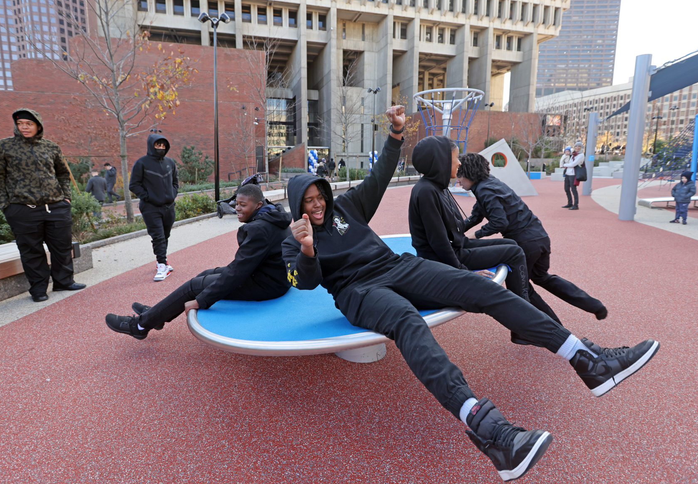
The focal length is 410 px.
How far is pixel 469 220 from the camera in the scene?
12.1 feet

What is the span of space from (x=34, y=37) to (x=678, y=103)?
336ft

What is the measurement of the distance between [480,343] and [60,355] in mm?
3426

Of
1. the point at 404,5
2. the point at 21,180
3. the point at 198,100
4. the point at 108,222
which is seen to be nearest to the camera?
the point at 21,180

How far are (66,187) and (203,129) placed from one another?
84.2 feet

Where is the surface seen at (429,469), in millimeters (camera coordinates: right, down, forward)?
(396, 1121, 2017)

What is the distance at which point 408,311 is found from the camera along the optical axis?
220 centimetres

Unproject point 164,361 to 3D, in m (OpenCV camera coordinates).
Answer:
(-1.44, 0.93, 3.17)

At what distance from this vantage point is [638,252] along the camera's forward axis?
257 inches

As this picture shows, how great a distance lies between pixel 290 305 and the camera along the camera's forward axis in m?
3.06

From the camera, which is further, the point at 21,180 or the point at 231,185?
the point at 231,185

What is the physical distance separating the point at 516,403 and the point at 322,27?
157 feet

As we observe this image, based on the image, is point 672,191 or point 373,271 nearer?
point 373,271

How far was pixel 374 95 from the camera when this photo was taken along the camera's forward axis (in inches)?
1627

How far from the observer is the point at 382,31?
44.2m

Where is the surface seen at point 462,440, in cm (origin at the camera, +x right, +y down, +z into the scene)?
(62, 108, 223)

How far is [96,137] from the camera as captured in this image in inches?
943

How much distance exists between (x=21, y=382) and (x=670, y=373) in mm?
4552

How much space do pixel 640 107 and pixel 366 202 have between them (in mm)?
10071

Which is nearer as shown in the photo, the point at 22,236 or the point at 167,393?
the point at 167,393

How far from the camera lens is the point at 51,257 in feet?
15.8

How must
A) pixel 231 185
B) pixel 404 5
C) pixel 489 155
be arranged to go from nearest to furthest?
1. pixel 489 155
2. pixel 231 185
3. pixel 404 5

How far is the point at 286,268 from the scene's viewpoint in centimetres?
308
